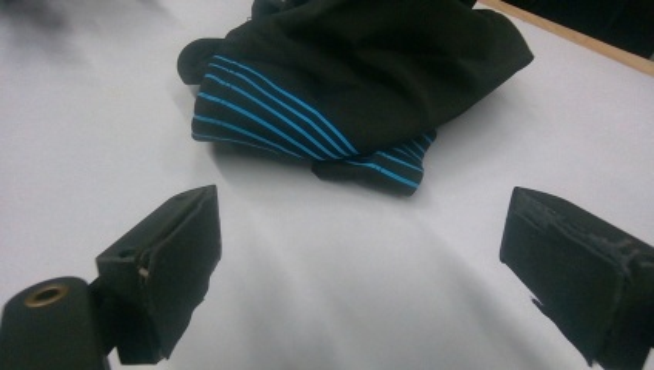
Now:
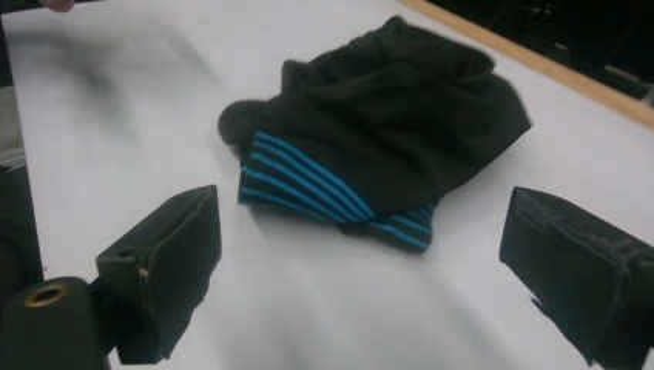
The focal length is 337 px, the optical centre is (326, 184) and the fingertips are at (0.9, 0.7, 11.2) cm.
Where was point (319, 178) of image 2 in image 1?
[288, 106]
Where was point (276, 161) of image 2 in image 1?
[235, 85]
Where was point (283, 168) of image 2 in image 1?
[243, 94]
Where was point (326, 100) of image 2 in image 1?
[296, 23]
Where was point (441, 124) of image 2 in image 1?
[432, 42]
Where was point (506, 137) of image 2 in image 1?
[507, 66]
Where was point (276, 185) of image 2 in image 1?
[236, 113]
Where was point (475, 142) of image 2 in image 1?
[472, 67]
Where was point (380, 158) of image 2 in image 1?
[360, 85]
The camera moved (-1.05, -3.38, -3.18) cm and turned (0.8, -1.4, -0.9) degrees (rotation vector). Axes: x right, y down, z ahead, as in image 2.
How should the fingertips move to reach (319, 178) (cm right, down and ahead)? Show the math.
Same point in image 1: (288, 106)
Lens distortion: small
With the camera's turn undone = (288, 106) rotated by (-0.8, 1.4, 0.9) degrees = (298, 111)
Disparity in y = 111 - 178 = -67 px
Pixels from centre = 111 - 184 = -73 px
Depth = (focal length * move down - pixels from centre * move ahead) / disparity = (337 * (-3.38) - (-73) * (-3.18)) / (-67) = (-1139.06 - 232.14) / (-67) = -1371.2 / (-67) = 20.5 cm
Right of the camera = (x - centre x) * depth / focal length = (319 - 326) * 20.5 / 337 = -0.4 cm
Down from the camera = (y - centre y) * depth / focal length = (178 - 184) * 20.5 / 337 = -0.4 cm
Offset = (right, down, depth) - fingertips = (-0.4, -0.4, 20.5) - (0.9, 0.7, 11.2) = (-1.3, -1.1, 9.3) cm
Would the fingertips close on that exact spot? no
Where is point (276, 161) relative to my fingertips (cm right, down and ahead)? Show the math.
Same point in image 1: (235, 85)
Lens distortion: small
With the camera's turn undone = (235, 85) rotated by (-0.8, 1.4, 0.9) degrees = (246, 89)
Disparity in y = 89 - 161 = -72 px
Pixels from centre = 89 - 184 = -95 px
Depth = (focal length * move down - pixels from centre * move ahead) / disparity = (337 * (-3.38) - (-95) * (-3.18)) / (-72) = (-1139.06 - 302.1) / (-72) = -1441.16 / (-72) = 20.0 cm
Right of the camera = (x - centre x) * depth / focal length = (276 - 326) * 20.0 / 337 = -3.0 cm
Down from the camera = (y - centre y) * depth / focal length = (161 - 184) * 20.0 / 337 = -1.4 cm
Offset = (right, down, depth) - fingertips = (-3.0, -1.4, 20.0) - (0.9, 0.7, 11.2) = (-3.9, -2.1, 8.8) cm
Would the fingertips close on that exact spot? no
